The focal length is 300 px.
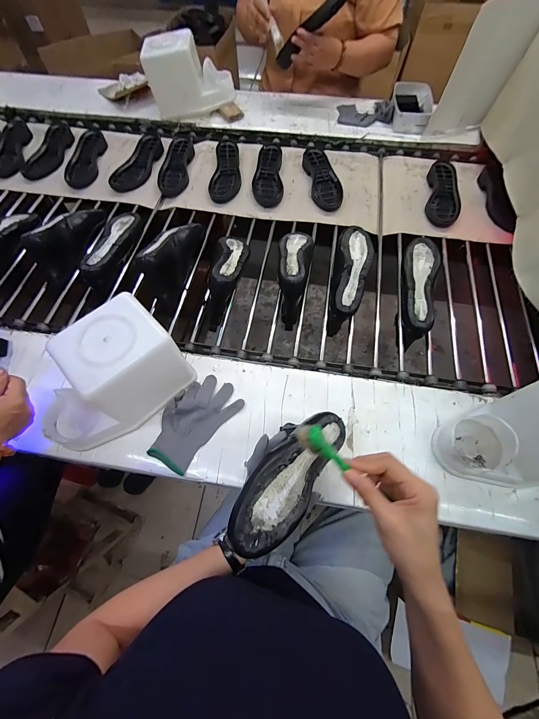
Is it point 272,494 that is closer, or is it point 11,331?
point 272,494

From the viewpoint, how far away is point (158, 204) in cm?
88.3

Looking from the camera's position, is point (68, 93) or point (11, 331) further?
point (68, 93)

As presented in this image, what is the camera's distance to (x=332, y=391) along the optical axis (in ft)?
1.90

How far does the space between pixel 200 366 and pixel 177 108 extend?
93.6 cm

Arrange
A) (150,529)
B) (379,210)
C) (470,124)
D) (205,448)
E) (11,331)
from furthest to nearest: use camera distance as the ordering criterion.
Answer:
(150,529) → (470,124) → (379,210) → (11,331) → (205,448)

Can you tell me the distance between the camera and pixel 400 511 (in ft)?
0.92

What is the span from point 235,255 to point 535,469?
670 mm

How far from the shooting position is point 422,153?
98.2cm

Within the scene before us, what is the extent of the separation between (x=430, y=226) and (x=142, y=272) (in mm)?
776

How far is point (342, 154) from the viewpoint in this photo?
99.7cm

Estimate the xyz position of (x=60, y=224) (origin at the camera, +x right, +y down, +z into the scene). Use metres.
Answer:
(-0.510, -0.329, 0.733)

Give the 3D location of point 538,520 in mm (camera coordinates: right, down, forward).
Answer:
(442, 264, 491)

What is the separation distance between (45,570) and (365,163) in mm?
1545

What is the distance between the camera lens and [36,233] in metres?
0.69

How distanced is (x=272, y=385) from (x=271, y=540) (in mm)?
300

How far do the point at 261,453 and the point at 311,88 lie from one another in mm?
1363

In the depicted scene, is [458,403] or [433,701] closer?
[433,701]

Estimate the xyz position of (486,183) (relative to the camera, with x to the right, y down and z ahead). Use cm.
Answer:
(64.8, -52.5, 89.3)

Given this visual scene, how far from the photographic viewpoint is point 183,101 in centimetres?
97.4

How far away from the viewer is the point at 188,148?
0.96 m

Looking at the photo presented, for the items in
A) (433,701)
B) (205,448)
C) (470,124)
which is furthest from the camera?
(470,124)

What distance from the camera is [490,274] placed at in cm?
77.4
